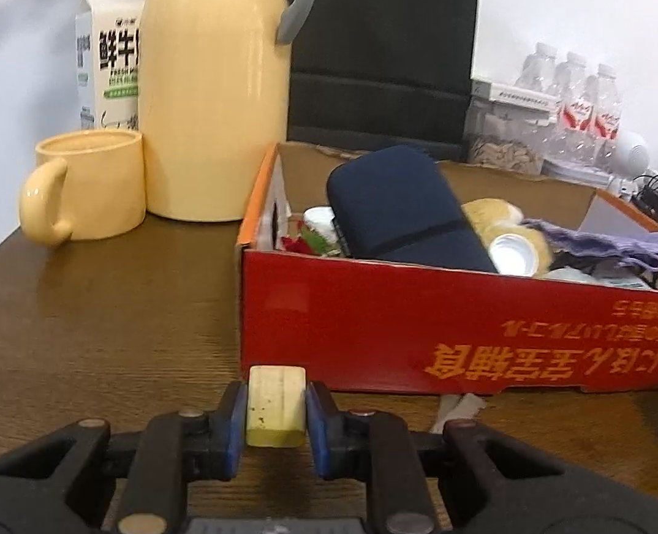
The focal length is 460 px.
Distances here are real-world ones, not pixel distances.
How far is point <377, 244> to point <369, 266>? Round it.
6cm
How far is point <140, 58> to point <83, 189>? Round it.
13cm
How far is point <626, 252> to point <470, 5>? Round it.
37cm
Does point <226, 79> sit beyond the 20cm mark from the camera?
Yes
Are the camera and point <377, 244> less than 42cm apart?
Yes
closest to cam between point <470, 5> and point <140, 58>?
Point <140, 58>
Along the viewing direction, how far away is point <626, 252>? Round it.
23cm
